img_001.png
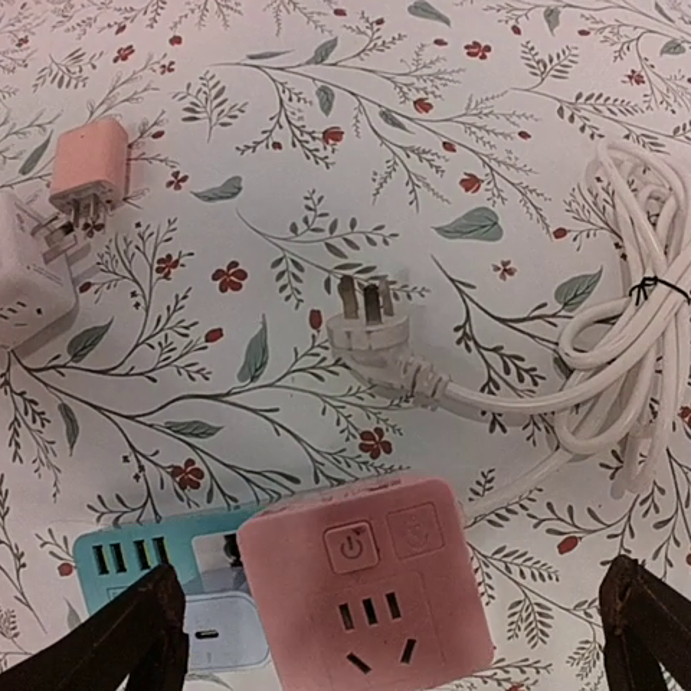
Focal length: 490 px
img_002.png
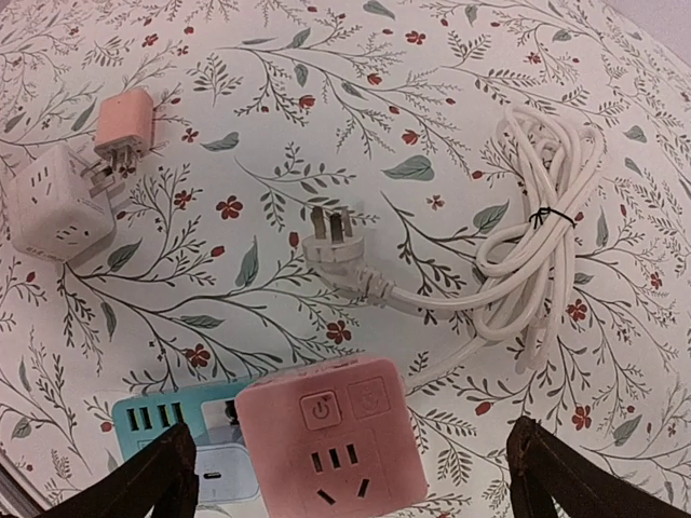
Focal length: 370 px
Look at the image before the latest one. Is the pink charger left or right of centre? left
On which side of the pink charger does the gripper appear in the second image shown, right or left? right
